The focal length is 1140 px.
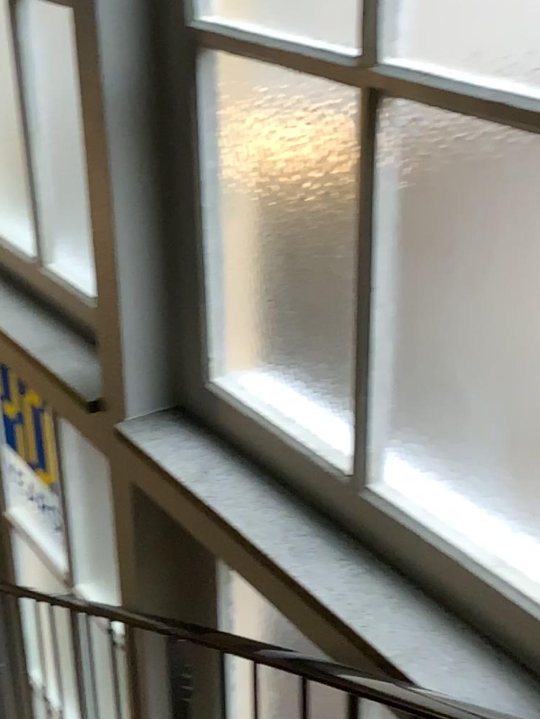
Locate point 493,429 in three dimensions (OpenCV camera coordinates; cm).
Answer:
(40, 12, 203)

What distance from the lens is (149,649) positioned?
3339 millimetres

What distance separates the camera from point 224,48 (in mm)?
2445

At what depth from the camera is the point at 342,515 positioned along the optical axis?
2.43m

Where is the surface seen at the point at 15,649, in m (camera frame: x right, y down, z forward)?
(-0.92, 1.05, 4.11)

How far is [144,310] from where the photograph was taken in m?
2.88

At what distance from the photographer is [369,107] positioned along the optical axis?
2.10 m

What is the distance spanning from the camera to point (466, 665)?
2.07 metres

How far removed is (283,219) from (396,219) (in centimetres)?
69

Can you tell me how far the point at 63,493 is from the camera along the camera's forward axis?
13.5ft

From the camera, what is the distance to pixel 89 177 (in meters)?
2.79

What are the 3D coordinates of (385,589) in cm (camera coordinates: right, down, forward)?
(23, 46, 228)

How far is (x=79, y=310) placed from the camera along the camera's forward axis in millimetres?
3588
